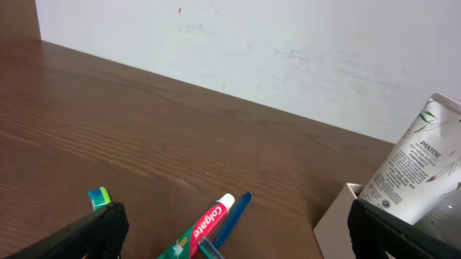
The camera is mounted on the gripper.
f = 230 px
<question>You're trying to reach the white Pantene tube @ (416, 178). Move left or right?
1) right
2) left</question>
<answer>1</answer>
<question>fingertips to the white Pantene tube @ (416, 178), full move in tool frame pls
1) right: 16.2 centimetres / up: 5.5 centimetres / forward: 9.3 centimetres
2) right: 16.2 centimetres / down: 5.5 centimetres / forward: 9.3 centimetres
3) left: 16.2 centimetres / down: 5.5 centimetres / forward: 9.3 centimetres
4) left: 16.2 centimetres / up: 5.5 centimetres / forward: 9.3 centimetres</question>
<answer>2</answer>
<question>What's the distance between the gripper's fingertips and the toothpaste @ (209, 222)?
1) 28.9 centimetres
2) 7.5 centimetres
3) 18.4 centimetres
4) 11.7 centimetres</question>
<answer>3</answer>
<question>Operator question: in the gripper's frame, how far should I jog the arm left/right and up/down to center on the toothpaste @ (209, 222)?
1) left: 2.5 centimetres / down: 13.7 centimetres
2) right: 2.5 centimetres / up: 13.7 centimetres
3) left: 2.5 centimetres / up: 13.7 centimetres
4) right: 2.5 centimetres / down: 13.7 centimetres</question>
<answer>1</answer>
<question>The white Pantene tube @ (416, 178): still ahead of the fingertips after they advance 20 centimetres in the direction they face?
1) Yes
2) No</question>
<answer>2</answer>
